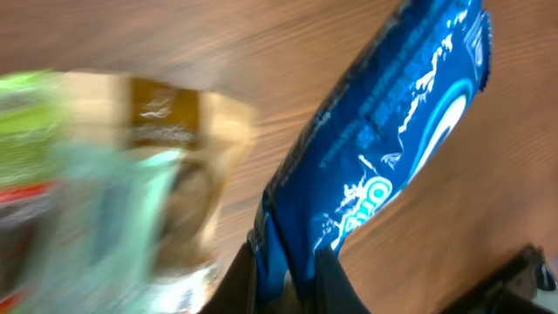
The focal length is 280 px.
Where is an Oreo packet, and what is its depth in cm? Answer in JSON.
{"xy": [394, 107], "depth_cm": 7.5}
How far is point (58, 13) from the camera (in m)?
0.227
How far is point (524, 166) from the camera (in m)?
0.480
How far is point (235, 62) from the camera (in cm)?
28.3
